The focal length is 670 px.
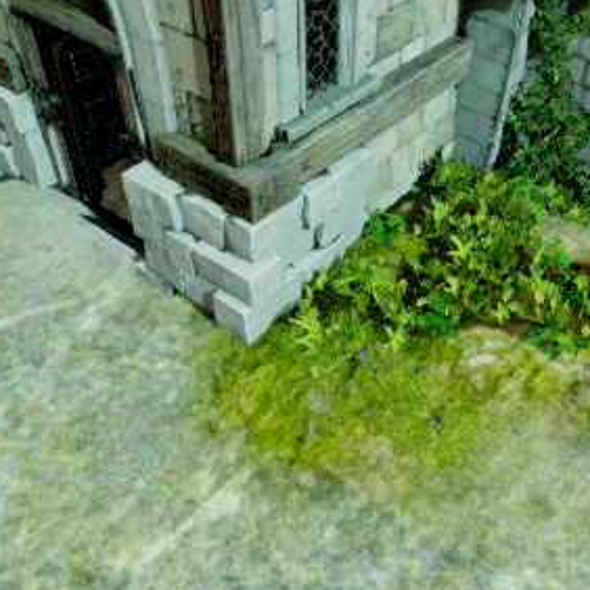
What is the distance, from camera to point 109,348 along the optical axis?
723 cm

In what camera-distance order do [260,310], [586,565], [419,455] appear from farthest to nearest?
[260,310]
[419,455]
[586,565]

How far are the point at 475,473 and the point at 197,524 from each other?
7.95 feet

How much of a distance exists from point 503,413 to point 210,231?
10.7 feet

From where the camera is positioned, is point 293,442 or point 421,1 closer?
point 293,442

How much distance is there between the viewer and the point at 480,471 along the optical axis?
5.95 metres

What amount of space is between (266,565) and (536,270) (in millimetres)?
4174

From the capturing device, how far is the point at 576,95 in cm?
792

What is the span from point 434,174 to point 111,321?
13.8 feet

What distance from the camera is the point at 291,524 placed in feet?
19.1

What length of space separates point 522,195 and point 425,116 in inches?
64.0

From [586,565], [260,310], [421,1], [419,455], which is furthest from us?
[421,1]

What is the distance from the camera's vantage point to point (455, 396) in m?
6.41

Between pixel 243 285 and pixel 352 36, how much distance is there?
8.84ft

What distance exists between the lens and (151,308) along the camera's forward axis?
7.57m

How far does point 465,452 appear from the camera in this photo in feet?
19.9

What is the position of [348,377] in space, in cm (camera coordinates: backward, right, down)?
(-669, 56, 80)

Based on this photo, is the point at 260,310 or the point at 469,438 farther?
the point at 260,310

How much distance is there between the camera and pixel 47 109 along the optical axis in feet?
26.0

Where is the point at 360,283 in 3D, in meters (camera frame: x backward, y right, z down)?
(-7.28, 0.75, -0.14)

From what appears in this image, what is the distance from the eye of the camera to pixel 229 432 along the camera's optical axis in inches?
254

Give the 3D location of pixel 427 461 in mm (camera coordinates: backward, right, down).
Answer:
(-6057, 1230, 1484)
